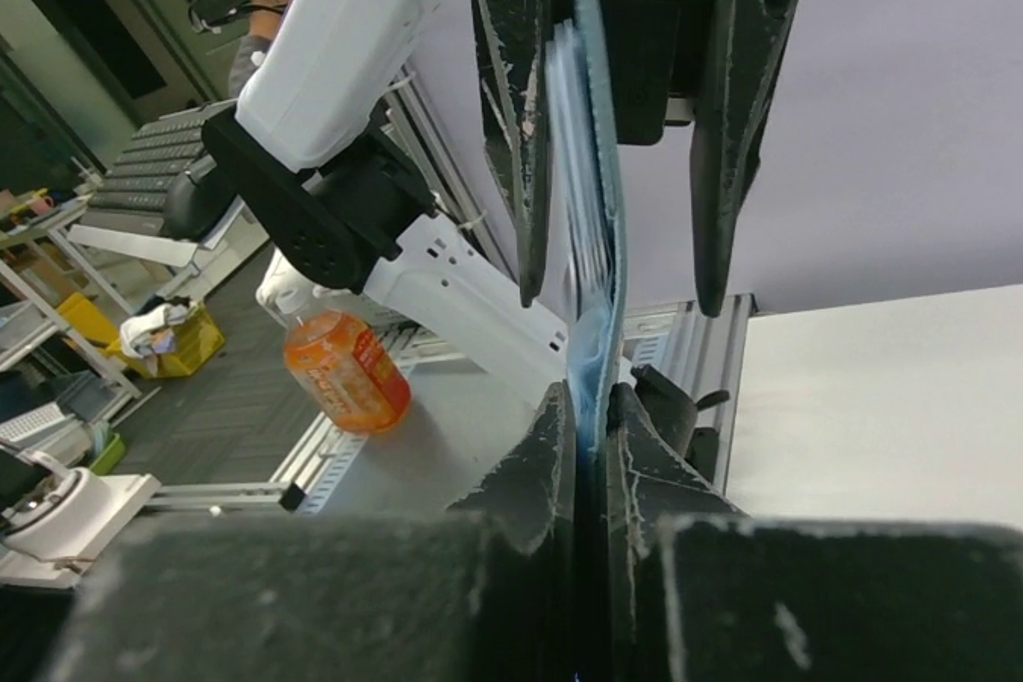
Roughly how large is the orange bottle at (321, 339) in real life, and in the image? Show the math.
Actual size ~ 20.4 cm
Endpoints: (282, 293), (393, 425)
Size in pixels = sqrt((393 - 282)**2 + (425 - 293)**2) = 172 px
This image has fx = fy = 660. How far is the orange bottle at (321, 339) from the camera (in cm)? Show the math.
Depth = focal length * actual size / size in pixels = 660 * 20.4 / 172 = 78.3 cm
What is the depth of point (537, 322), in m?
0.465
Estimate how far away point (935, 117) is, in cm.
59.5
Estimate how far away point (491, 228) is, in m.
0.804
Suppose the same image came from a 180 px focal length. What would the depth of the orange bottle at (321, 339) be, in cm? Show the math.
Depth = focal length * actual size / size in pixels = 180 * 20.4 / 172 = 21.3 cm
